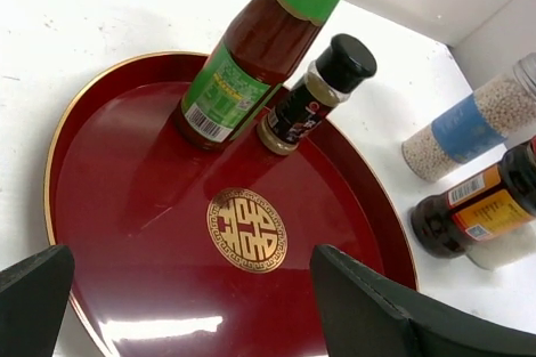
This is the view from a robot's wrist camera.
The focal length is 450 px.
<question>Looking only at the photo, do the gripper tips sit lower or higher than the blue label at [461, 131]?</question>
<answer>The gripper tips are lower in the photo.</answer>
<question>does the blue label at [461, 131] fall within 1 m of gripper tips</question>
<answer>Yep.</answer>
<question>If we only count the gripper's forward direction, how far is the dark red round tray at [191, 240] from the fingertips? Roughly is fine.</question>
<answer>That'd be 9 cm.</answer>
